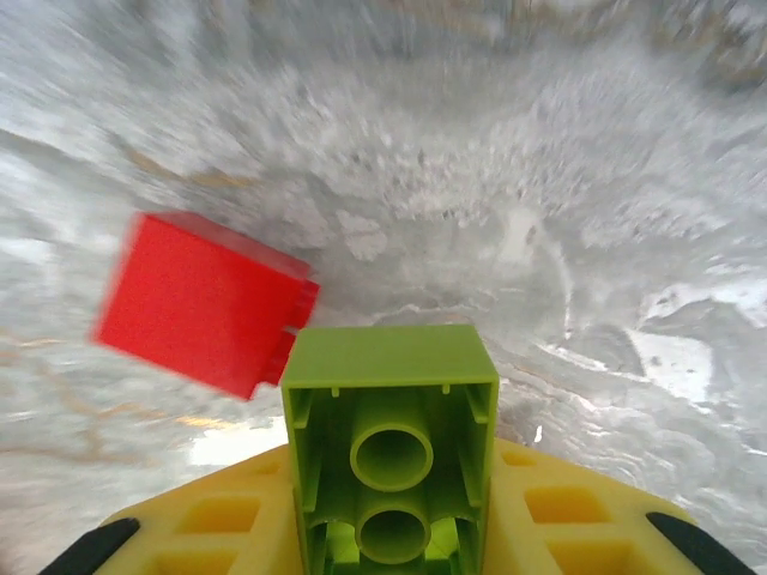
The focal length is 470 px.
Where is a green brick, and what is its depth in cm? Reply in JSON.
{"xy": [390, 406], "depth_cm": 7.4}
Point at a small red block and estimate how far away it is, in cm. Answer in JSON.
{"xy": [206, 302], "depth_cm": 10.4}
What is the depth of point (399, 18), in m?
0.126
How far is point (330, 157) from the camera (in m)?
0.131
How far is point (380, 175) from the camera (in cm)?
13.3
